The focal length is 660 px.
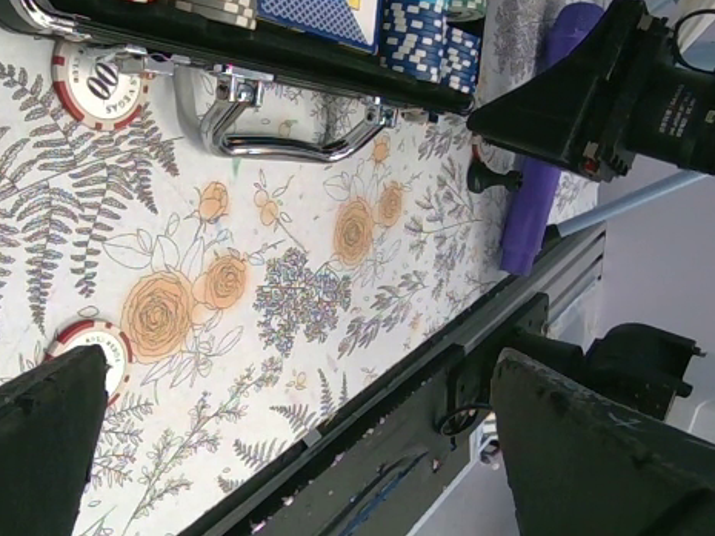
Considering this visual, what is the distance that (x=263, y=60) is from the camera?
259mm

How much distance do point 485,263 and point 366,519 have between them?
23.1 centimetres

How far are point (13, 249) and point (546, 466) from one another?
0.19 m

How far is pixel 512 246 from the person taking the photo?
0.58m

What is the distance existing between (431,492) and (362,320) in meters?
0.20

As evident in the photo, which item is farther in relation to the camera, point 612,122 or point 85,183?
point 612,122

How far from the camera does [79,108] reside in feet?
0.77

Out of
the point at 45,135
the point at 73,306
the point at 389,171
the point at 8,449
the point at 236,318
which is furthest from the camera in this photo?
the point at 389,171

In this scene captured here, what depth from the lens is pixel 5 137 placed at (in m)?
0.21

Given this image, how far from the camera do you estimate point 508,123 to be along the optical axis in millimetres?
451

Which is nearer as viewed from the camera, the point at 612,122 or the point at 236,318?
the point at 236,318

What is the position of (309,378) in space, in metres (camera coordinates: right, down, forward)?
(-0.029, 0.065, 0.384)

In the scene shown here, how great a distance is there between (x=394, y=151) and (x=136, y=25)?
230 mm

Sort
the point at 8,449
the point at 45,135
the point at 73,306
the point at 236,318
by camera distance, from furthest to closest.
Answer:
the point at 236,318 → the point at 73,306 → the point at 45,135 → the point at 8,449

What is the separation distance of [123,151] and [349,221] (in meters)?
0.16

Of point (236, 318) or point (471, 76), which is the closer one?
point (236, 318)

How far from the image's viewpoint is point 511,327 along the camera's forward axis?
61.1 cm

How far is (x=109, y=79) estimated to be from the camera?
242 millimetres

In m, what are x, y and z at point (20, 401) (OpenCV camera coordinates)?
(-0.054, 0.021, 0.101)

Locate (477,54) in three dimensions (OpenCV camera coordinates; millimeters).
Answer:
(68, -124, 390)

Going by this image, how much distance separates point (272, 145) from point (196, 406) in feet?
0.43

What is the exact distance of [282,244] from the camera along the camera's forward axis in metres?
0.34

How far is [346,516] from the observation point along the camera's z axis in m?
0.45
